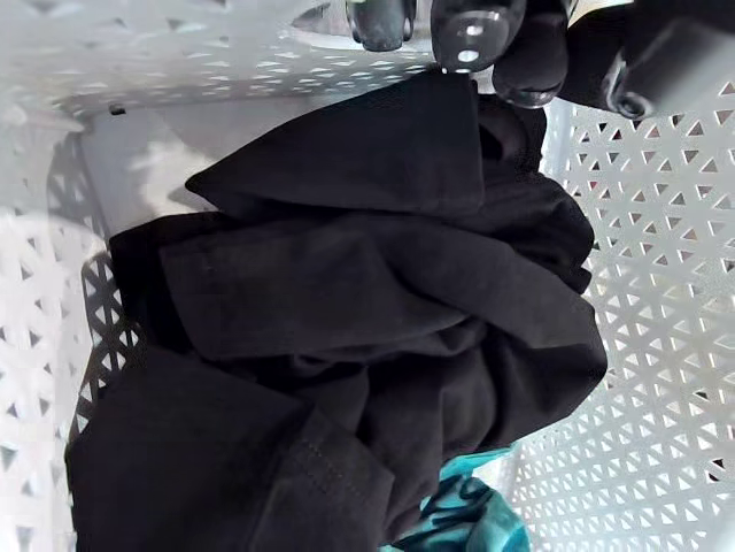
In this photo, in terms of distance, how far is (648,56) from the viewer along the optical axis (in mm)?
39

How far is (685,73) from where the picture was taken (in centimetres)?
4.0

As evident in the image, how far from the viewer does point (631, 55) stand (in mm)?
41
